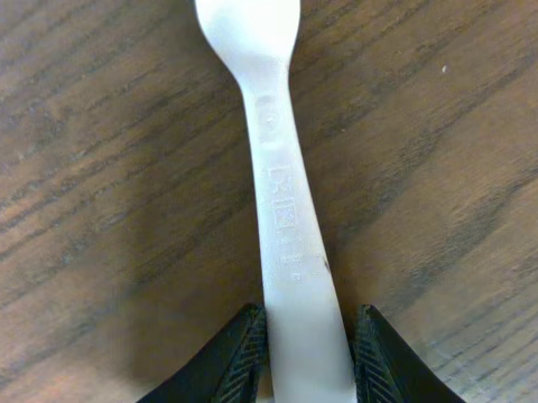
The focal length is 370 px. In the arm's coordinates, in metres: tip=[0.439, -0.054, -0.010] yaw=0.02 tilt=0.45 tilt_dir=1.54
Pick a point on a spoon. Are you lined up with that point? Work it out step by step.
Spoon: at (250, 27)
Where the gripper would land: (307, 333)
Error right in the picture ≈ -0.014 m
Error up in the picture ≈ 0.078 m
Picture right, in the arm's axes = (cos(yaw), sin(yaw)) = (cos(0.02), sin(0.02)) = (1.000, 0.020)
Picture up, in the arm's axes = (-sin(yaw), cos(yaw)) = (-0.020, 1.000)
Move = error right * picture right + error up * picture up = -0.014 * (1.000, 0.020) + 0.078 * (-0.020, 1.000) = (-0.016, 0.078) m
New position = tip + move = (0.439, -0.054) + (-0.016, 0.078) = (0.423, 0.024) m
Length of the move = sqrt((-0.016)^2 + 0.078^2) = 0.080 m
Lined up (within 0.02 m)? 0.080 >= 0.02, so no
